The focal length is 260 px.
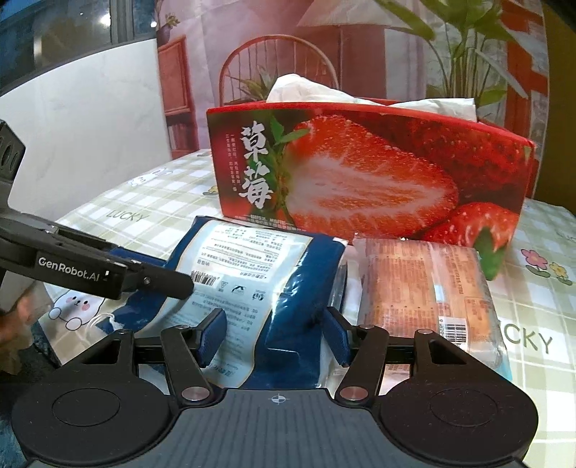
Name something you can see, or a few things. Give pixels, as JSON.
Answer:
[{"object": "orange-brown wrapped pack", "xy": [425, 288]}]

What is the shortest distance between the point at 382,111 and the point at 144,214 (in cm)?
33.7

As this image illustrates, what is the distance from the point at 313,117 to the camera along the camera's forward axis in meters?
0.203

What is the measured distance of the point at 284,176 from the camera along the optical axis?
25.0 cm

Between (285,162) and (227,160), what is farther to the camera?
(227,160)

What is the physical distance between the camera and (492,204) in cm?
15.7

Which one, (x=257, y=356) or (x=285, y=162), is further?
(x=285, y=162)

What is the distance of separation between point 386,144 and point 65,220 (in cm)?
52.5

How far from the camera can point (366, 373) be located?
0.210 ft

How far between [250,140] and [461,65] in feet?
1.719

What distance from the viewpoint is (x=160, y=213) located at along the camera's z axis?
35.8 centimetres

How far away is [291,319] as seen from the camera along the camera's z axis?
0.131m

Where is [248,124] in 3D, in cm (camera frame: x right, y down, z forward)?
(-2.4, -12.3, 23.8)

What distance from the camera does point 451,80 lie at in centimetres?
39.2

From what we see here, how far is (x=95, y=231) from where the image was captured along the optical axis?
1.094 ft

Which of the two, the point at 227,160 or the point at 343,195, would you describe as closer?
the point at 343,195

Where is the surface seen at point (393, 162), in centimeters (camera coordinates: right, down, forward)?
(9.5, -7.0, 18.9)

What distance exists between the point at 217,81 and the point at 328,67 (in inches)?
15.58
